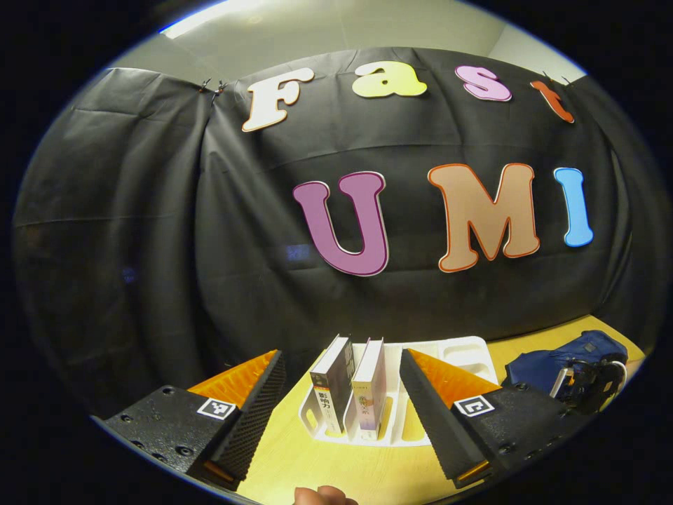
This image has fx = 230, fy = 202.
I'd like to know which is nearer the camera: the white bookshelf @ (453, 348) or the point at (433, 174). white bookshelf @ (453, 348)
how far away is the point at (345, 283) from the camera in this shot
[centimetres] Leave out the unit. 64.2
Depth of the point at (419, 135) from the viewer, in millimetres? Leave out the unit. 504
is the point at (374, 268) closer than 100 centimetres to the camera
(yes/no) yes
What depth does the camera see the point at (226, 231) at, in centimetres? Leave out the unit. 62.2
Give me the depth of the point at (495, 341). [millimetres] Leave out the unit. 546
